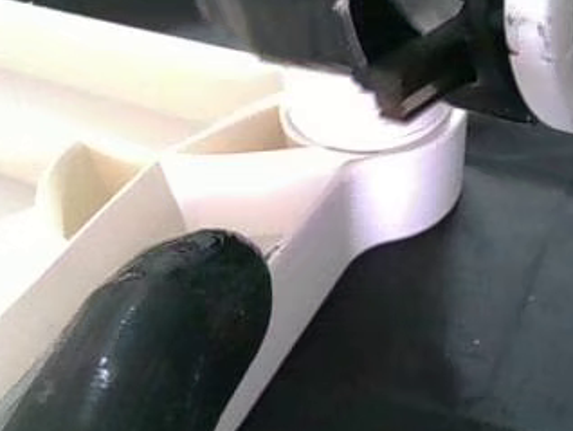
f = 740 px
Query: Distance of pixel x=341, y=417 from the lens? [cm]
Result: approximately 19.6 cm
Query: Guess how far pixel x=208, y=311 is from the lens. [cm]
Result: approximately 8.1 cm
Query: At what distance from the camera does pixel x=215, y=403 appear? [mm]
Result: approximately 81 mm
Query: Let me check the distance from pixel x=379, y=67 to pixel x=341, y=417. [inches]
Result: approximately 3.9 in
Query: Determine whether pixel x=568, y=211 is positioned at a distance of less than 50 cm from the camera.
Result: yep
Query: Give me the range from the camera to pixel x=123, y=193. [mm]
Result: approximately 212 mm
